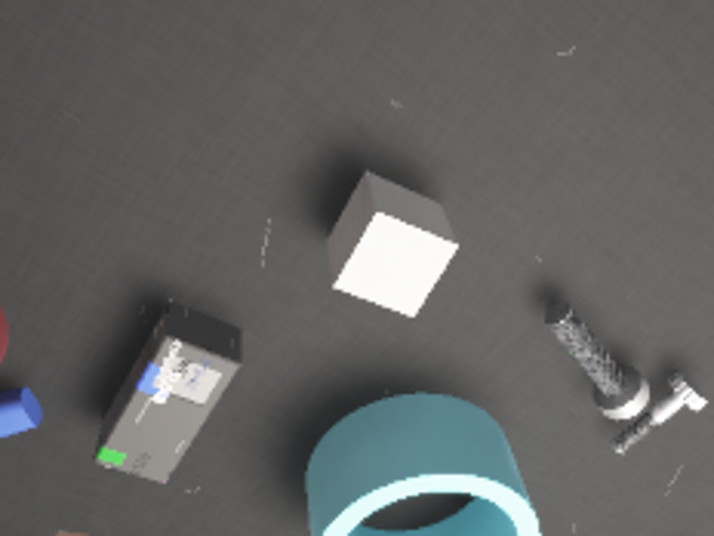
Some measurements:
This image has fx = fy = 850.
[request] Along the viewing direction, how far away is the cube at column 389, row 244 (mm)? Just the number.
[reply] 281
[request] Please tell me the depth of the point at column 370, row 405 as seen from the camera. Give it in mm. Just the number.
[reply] 355
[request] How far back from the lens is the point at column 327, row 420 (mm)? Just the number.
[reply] 358
